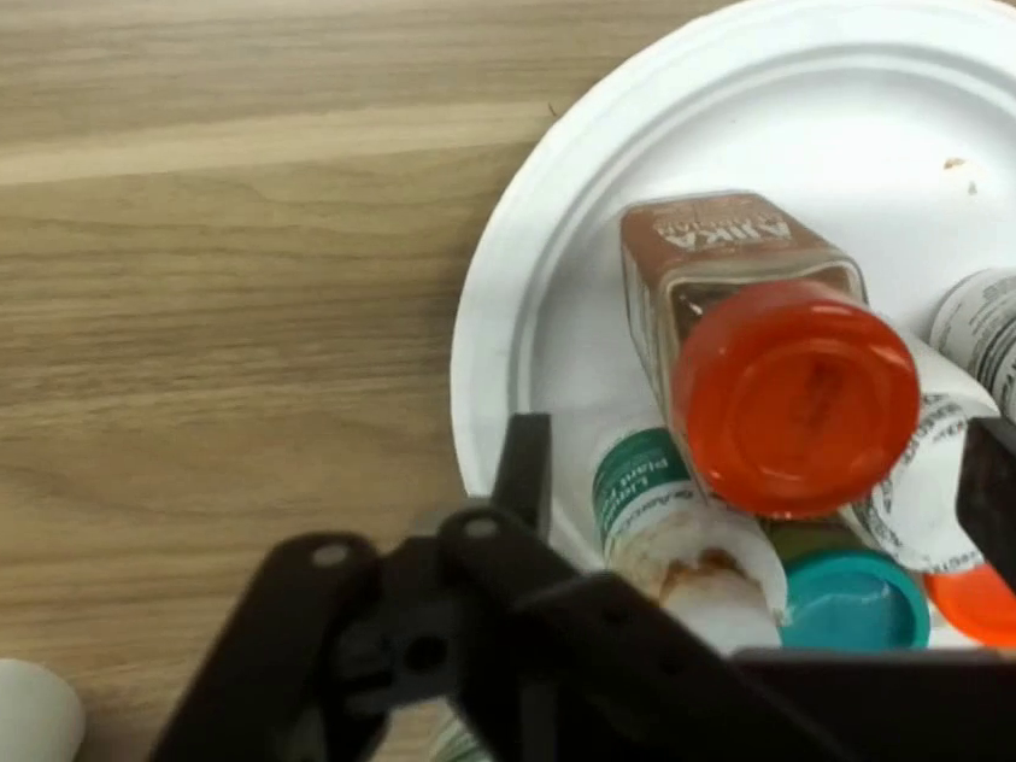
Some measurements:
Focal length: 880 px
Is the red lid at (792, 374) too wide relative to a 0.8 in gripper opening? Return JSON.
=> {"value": true}
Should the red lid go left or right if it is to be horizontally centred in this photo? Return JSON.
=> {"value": "left"}
